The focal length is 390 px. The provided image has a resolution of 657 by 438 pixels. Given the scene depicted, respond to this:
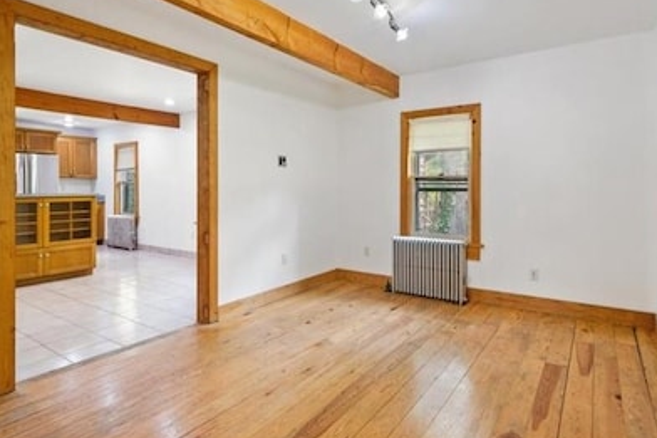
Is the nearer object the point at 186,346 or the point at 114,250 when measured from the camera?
the point at 186,346

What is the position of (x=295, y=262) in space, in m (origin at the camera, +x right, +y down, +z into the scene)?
(-0.35, 0.49, 4.65)

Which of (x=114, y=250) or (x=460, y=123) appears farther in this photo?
(x=114, y=250)

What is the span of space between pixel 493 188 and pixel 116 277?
500cm

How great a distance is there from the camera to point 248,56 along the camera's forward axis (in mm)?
3507

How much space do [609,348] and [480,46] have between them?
2715mm

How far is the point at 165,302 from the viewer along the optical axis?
14.2 ft

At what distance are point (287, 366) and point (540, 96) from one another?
128 inches

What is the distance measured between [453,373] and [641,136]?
254 cm

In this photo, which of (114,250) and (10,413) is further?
(114,250)

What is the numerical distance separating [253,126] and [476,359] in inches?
119

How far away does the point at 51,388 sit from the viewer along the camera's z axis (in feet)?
8.16

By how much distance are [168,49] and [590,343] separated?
3993mm

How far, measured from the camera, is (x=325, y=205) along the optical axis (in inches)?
197

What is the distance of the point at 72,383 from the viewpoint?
2546 millimetres

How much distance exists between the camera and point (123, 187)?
27.5 ft

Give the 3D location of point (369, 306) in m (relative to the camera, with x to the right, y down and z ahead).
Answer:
(0.45, 0.87, 3.98)

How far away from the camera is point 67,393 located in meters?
2.42

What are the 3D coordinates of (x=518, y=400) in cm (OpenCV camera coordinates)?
(108, 101, 213)

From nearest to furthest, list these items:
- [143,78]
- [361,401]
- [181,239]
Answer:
[361,401], [143,78], [181,239]

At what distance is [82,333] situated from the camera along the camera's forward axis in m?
3.44

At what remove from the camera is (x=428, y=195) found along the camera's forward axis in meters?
4.41

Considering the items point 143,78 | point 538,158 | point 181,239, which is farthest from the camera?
point 181,239
